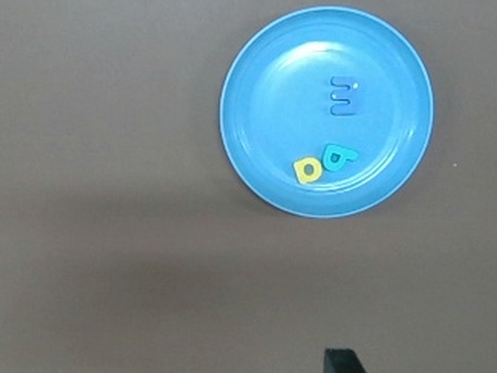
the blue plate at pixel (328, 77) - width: 8 inches.
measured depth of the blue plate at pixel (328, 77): 22 inches.
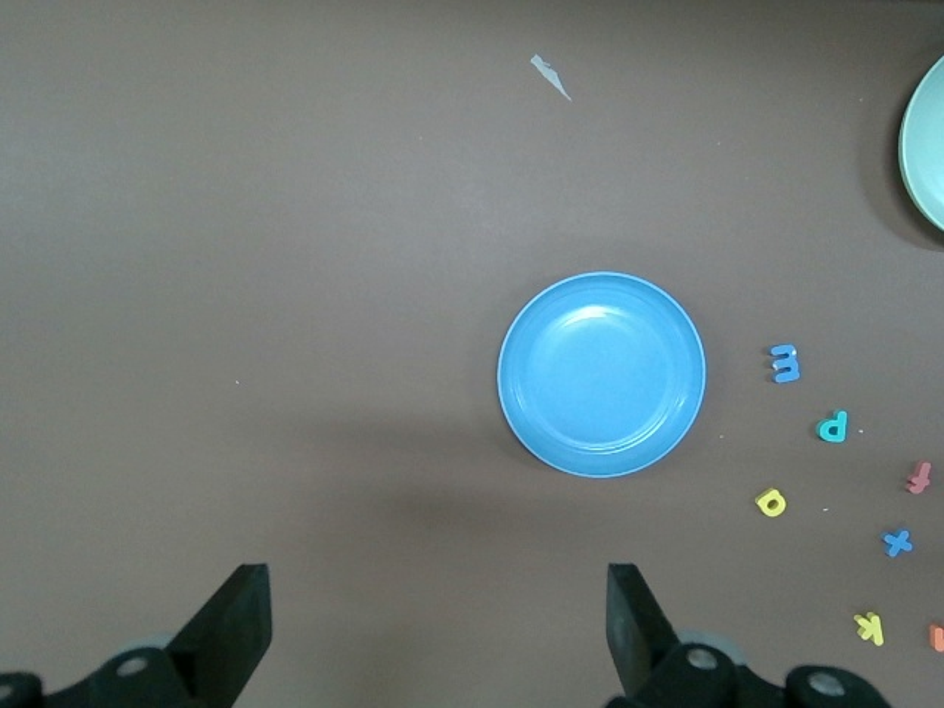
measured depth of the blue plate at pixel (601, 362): 22 inches.
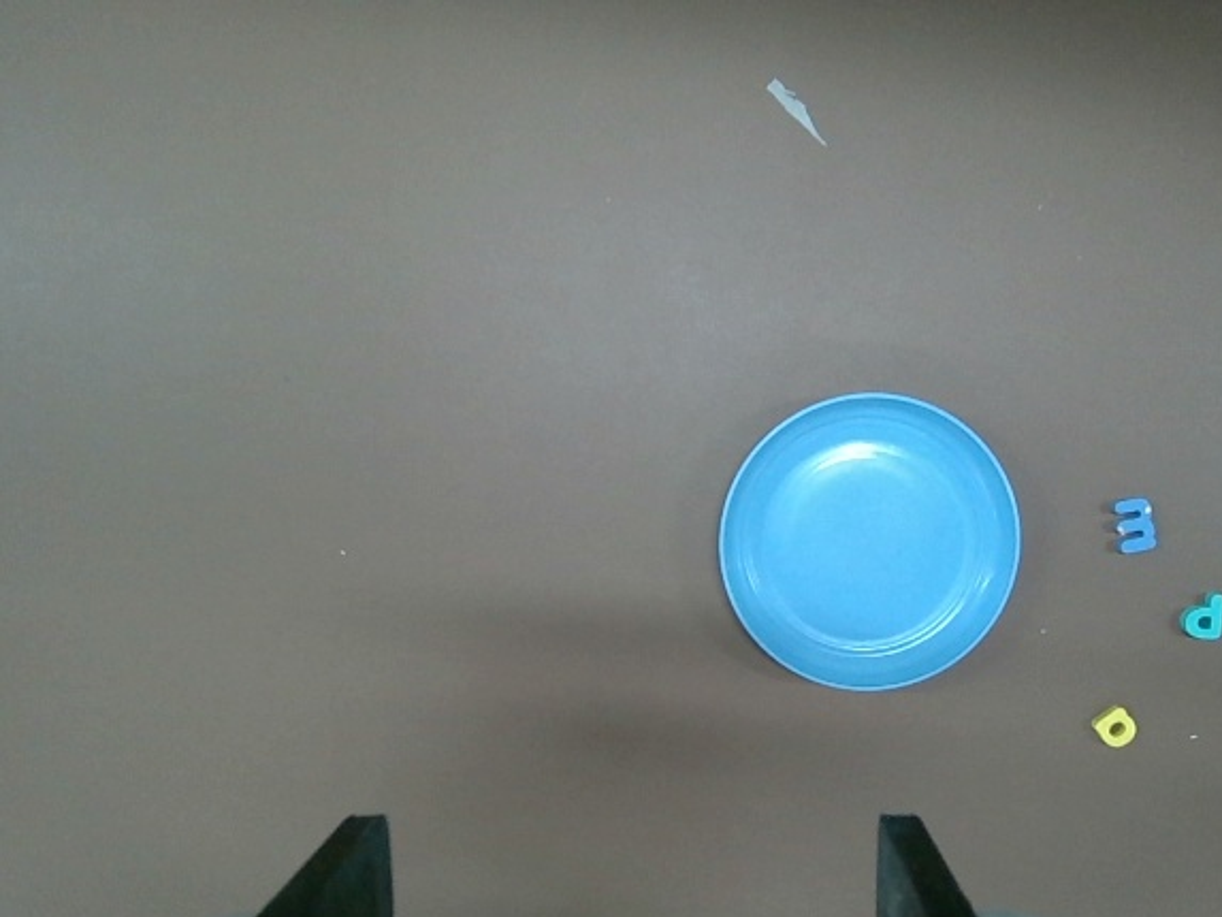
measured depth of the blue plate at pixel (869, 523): 22 inches.
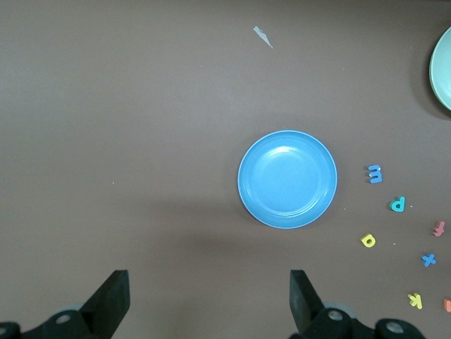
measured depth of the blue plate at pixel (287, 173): 22 inches.
